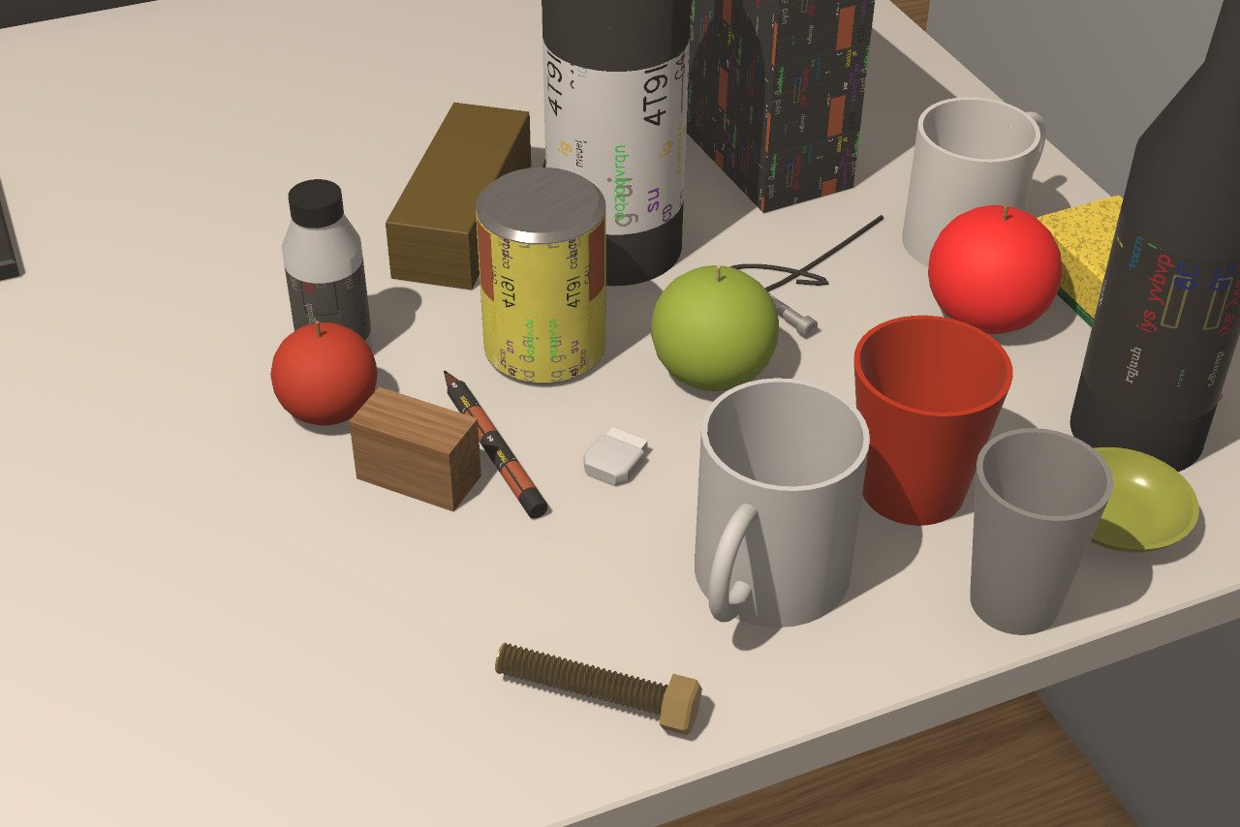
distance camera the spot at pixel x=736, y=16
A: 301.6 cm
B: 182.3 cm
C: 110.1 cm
C
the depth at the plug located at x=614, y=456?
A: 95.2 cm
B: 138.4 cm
A
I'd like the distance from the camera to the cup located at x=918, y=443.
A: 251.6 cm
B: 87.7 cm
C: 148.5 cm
B
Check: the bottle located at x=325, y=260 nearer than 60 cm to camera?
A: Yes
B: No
B
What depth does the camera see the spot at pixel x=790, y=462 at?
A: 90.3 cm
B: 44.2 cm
A
